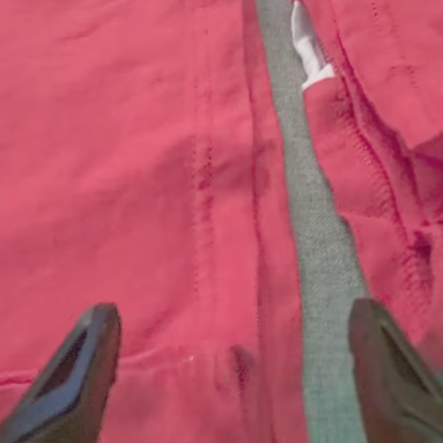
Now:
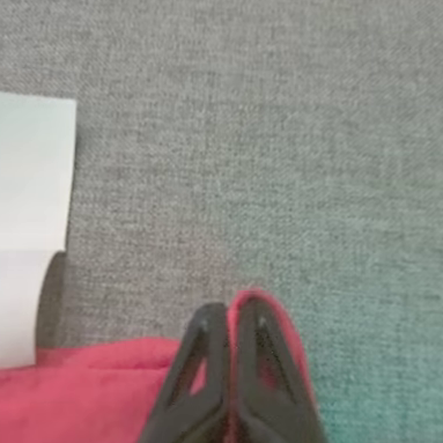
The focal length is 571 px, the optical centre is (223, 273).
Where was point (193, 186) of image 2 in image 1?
out of view
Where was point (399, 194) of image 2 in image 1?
out of view
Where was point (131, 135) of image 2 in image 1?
out of view
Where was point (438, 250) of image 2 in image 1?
out of view
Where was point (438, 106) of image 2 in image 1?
out of view
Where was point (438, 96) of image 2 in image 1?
out of view
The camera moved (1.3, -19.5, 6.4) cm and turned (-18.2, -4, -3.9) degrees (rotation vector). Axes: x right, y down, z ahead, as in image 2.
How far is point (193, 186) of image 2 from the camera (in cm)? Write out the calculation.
Same point in image 1: out of view, so can't triangulate
Depth ≈ 12.2 cm
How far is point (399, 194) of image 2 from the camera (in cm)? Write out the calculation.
Same point in image 1: out of view, so can't triangulate
Depth ≈ 12.1 cm
